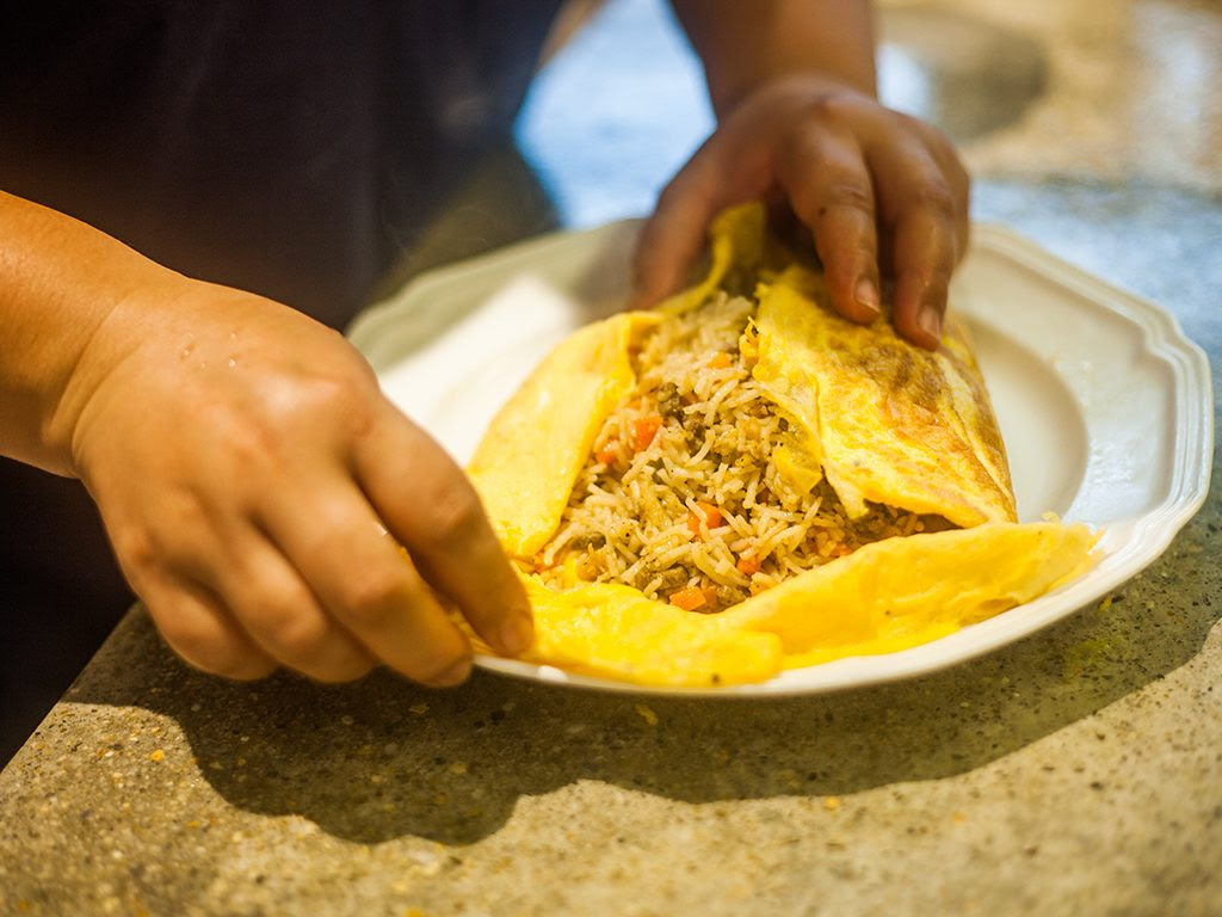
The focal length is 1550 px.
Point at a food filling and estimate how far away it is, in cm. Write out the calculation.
Pixel: (702, 478)
Endpoints: (592, 453), (951, 525)
Apparent size = sqrt((951 - 592)^2 + (525 - 453)^2) = 366 px
Actual size: about 11.2 cm
Distance from the camera = focal length * actual size / apparent size = 1550 * 11.2 / 366 = 47.4 cm
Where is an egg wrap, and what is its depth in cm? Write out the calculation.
Pixel: (815, 453)
Endpoints: (473, 477), (1093, 536)
Apparent size = sqrt((1093 - 473)^2 + (536 - 477)^2) = 623 px
Actual size: about 18.6 cm
Distance from the camera = focal length * actual size / apparent size = 1550 * 18.6 / 623 = 46.3 cm
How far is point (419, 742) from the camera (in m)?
0.432
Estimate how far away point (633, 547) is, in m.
0.469
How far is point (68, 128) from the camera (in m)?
0.497
